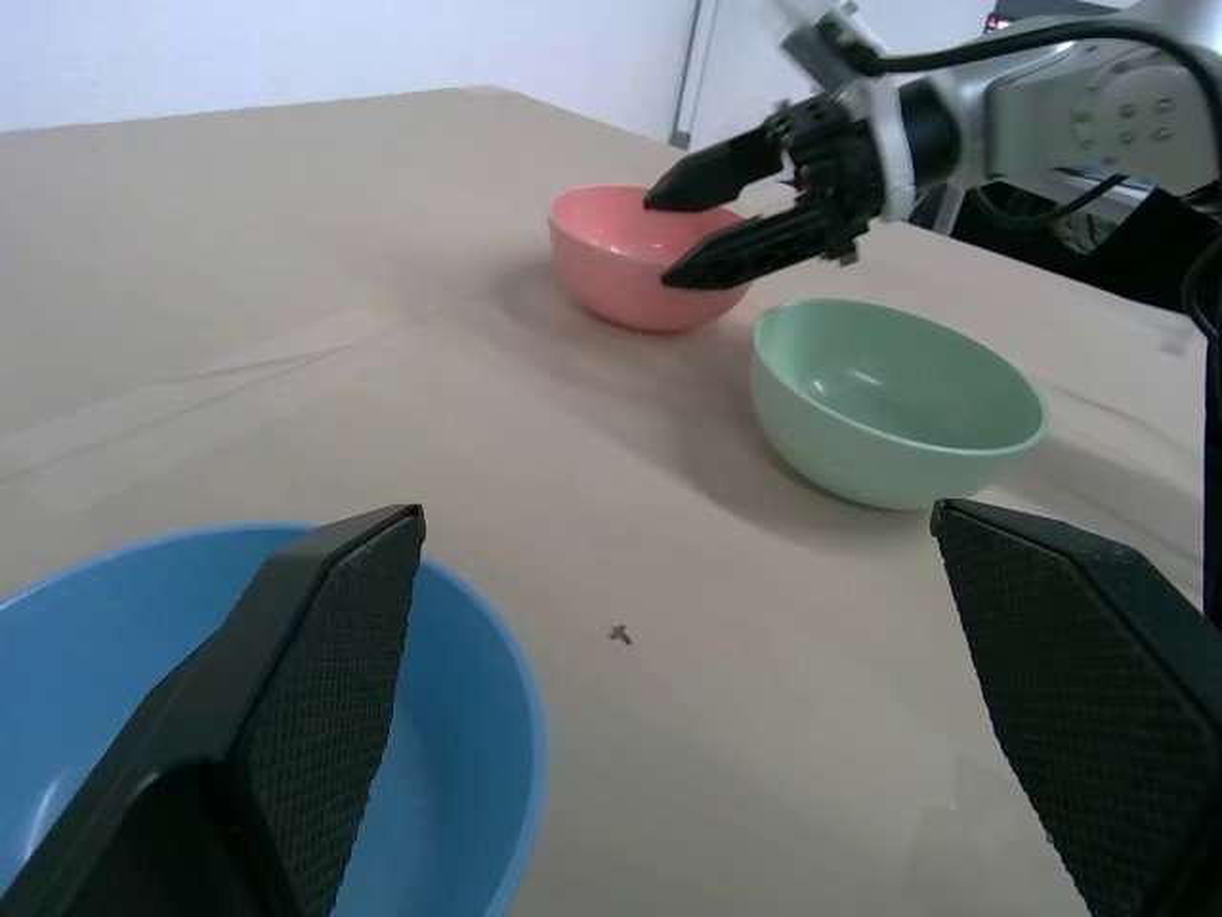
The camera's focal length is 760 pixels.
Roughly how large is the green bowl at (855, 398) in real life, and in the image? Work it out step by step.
Real size ≈ 11.0 cm
Edge pixels: (752, 364), (1022, 454)
Size in the image = √((1022 − 752)² + (454 − 364)²) = 285 px
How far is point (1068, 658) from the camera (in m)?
0.07
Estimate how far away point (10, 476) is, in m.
0.28
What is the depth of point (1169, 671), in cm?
6.2
